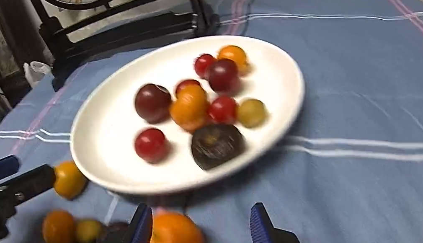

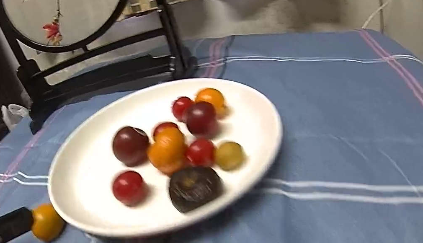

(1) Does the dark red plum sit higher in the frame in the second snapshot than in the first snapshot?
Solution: No.
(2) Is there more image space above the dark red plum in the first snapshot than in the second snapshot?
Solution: No.
